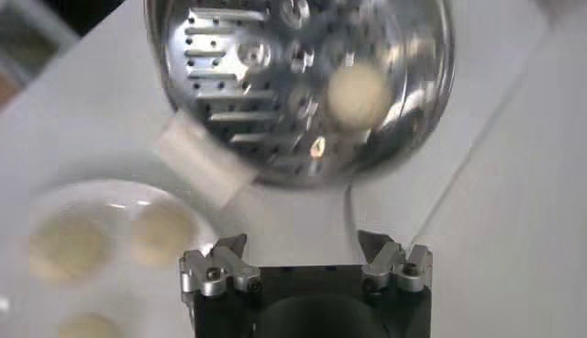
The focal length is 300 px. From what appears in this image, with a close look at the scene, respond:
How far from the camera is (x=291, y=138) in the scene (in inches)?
13.19

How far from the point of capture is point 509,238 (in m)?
0.617

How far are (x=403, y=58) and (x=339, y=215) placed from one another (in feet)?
0.871

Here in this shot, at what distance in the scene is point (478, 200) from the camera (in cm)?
59.8

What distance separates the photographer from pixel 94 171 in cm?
41.3

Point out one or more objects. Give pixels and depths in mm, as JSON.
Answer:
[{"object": "steamer", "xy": [276, 110], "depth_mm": 331}]

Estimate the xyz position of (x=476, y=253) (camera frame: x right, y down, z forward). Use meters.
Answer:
(0.358, 0.155, 0.592)

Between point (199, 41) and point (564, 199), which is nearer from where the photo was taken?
point (199, 41)

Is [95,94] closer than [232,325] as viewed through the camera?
No

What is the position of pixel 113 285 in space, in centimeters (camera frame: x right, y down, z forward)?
(-25.0, 15.1, 41.0)

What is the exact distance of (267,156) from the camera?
0.328 metres

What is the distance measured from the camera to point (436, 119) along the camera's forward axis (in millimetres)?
311

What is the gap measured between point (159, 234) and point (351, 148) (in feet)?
0.951

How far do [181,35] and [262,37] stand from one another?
84mm

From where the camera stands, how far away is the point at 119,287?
0.412 meters

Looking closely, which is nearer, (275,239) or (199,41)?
(199,41)

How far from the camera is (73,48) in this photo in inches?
16.17

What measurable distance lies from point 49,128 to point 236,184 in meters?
0.312
